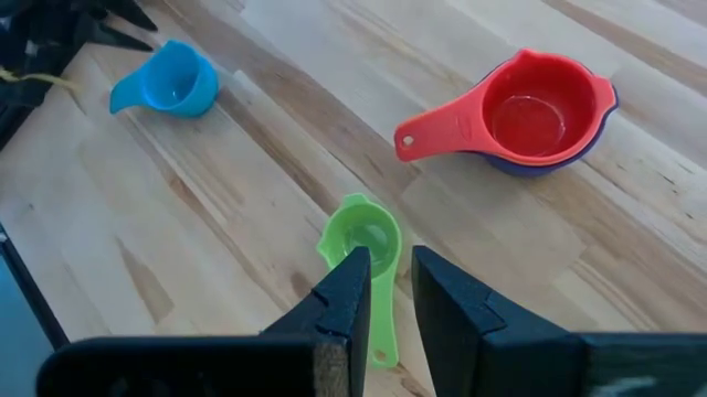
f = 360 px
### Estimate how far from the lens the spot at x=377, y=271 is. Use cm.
29.2 centimetres.

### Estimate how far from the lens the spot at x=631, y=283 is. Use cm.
26.5 centimetres.

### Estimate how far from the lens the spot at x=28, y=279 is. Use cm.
44.1 centimetres.

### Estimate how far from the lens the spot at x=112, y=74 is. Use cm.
44.8 centimetres.

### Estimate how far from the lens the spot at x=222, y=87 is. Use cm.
39.6 centimetres.

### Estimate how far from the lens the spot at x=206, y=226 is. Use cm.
37.7 centimetres.

